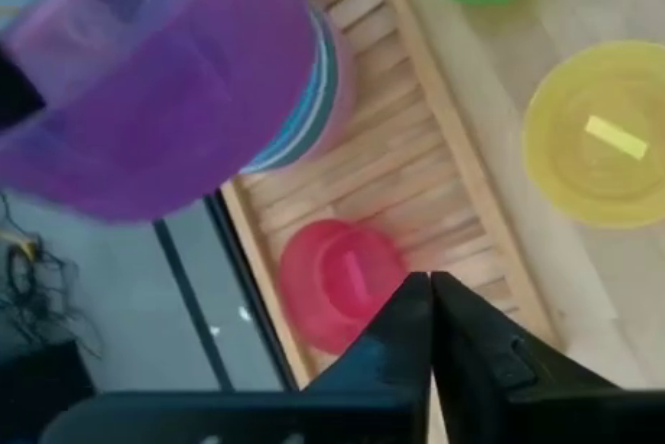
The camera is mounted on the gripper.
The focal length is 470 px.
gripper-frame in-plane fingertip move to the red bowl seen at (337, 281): left by 0.067 m; down by 0.158 m
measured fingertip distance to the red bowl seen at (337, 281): 0.347 m
